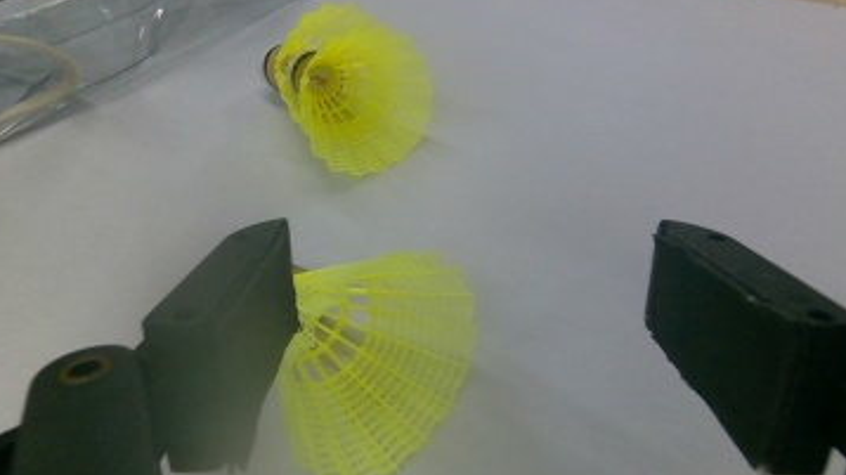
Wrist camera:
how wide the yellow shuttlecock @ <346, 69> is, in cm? 6.3 centimeters
